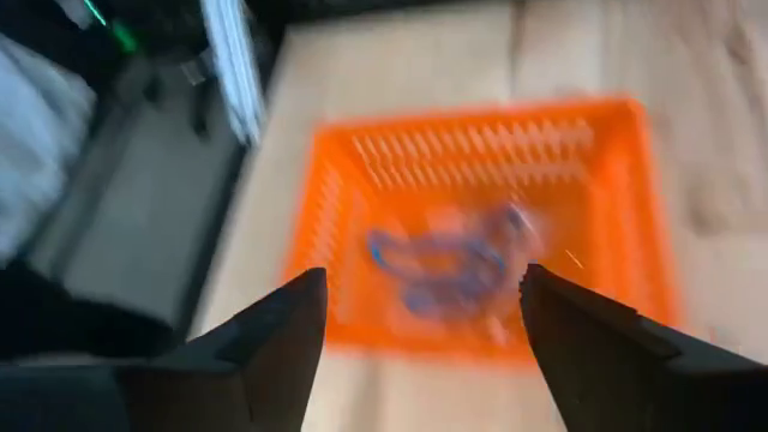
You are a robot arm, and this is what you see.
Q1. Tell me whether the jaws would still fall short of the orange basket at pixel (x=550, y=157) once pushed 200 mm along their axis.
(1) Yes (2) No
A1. (2) No

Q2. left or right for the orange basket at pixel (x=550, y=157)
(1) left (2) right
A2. (2) right

